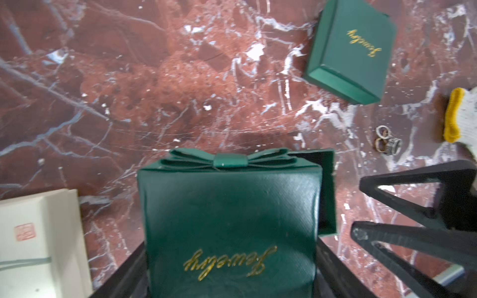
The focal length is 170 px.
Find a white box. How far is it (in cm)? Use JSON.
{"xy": [39, 239], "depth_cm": 10.1}
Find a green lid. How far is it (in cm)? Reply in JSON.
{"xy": [227, 206], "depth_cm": 7.6}
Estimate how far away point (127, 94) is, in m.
0.147
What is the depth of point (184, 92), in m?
0.160
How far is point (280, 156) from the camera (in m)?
0.082
